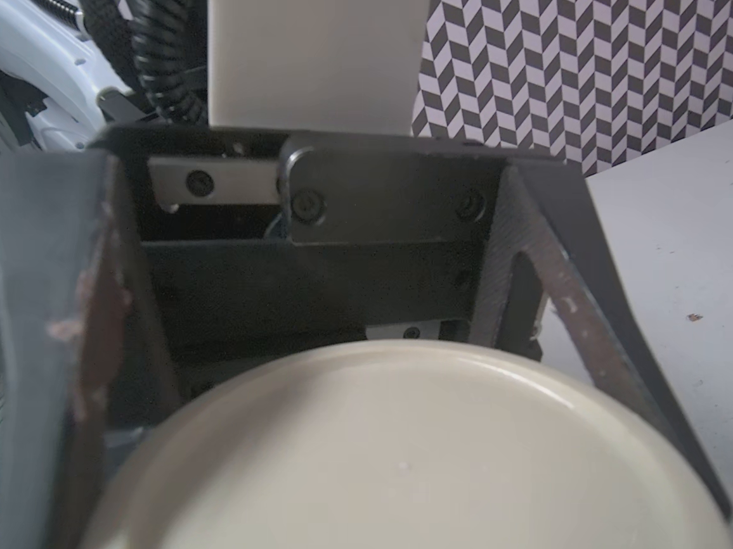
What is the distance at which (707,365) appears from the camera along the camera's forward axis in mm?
323

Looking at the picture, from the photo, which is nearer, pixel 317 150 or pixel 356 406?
pixel 356 406

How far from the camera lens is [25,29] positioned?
0.940ft

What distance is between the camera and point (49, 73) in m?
0.294

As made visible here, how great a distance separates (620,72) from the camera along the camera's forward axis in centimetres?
63.6

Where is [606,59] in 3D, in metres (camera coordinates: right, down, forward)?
(0.336, -0.276, 0.625)

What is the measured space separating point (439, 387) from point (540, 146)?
2.203 ft

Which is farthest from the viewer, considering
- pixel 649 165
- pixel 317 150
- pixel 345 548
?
pixel 649 165

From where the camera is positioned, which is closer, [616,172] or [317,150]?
[317,150]

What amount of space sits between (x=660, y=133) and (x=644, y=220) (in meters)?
0.251

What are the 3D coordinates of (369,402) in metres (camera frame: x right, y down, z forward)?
(0.001, 0.019, 0.066)

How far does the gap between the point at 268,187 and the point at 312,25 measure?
3.4 centimetres

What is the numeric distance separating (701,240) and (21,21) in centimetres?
59.8

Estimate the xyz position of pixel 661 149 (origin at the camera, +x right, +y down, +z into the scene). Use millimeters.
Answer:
(434, -168, 643)

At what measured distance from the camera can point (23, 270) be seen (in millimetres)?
63

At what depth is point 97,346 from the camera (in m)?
0.063

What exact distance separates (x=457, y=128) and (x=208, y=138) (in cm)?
58.1

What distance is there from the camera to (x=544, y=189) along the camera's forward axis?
0.098 meters

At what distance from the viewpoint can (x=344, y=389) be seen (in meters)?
0.069

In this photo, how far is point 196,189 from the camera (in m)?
0.102

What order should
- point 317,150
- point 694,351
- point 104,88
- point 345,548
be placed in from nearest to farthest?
1. point 345,548
2. point 317,150
3. point 104,88
4. point 694,351

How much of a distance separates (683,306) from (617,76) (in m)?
0.390

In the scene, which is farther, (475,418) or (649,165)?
(649,165)
